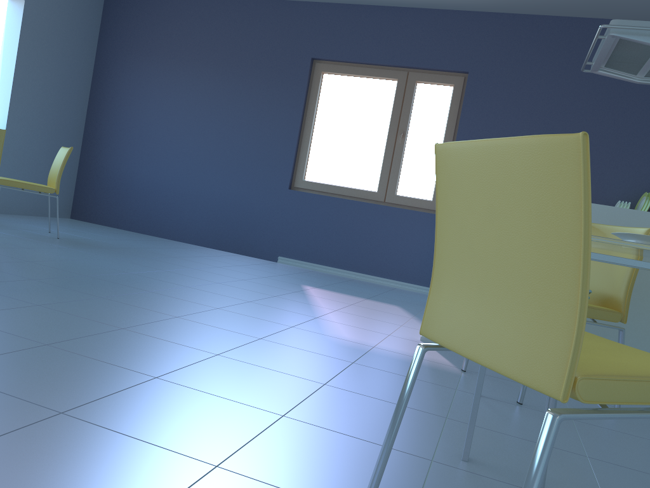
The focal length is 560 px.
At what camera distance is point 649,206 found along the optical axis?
4.33 m

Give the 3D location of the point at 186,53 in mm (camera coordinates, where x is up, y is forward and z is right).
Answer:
(1942, 5752, -1417)

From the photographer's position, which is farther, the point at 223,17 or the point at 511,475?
the point at 223,17

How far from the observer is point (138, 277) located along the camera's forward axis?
10.4 ft

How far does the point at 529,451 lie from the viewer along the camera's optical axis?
152cm

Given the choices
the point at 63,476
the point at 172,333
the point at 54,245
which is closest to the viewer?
the point at 63,476

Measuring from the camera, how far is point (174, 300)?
2.69 m

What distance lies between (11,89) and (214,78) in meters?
1.86

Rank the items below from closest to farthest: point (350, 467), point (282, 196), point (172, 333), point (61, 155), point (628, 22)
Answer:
point (350, 467) < point (172, 333) < point (628, 22) < point (61, 155) < point (282, 196)

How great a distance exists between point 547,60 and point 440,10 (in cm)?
103

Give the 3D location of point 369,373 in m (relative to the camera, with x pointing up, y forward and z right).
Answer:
(-0.46, 2.02, 0.16)

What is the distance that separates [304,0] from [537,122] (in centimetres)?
245

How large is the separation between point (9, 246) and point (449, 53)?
3780mm

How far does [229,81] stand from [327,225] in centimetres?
177

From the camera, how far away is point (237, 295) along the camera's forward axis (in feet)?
10.4

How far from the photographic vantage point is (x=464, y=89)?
16.3 feet

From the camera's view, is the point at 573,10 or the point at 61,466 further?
the point at 573,10

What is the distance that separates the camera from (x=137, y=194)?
5921 millimetres

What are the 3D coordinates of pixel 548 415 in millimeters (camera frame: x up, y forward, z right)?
(-244, 800, 317)

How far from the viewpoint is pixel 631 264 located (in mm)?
1264

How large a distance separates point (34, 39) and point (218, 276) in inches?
131

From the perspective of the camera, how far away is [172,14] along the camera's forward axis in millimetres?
5805

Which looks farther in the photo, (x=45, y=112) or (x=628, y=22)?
(x=45, y=112)
